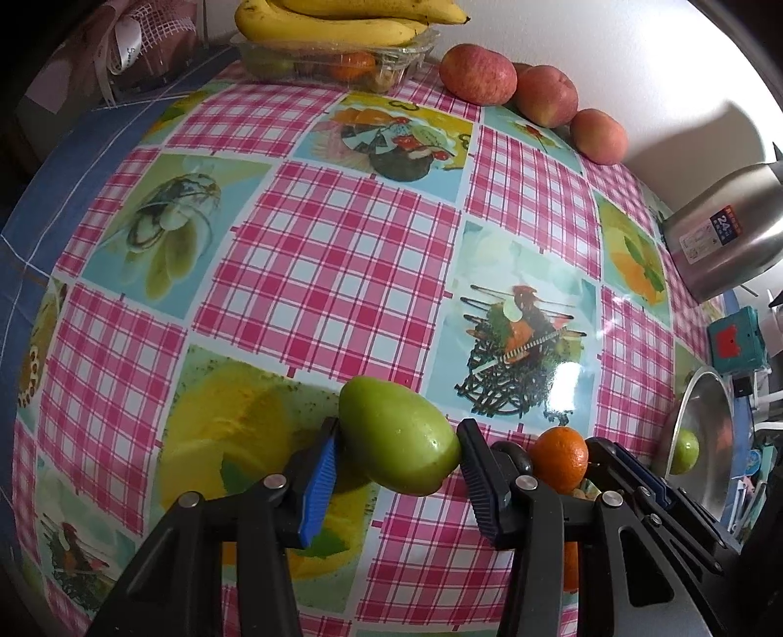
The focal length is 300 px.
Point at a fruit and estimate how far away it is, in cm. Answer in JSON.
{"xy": [398, 436], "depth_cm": 9.8}
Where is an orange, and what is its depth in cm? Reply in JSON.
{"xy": [558, 454], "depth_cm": 12.2}
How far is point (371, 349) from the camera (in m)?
0.147
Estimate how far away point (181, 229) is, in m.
0.140
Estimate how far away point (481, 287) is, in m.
0.168
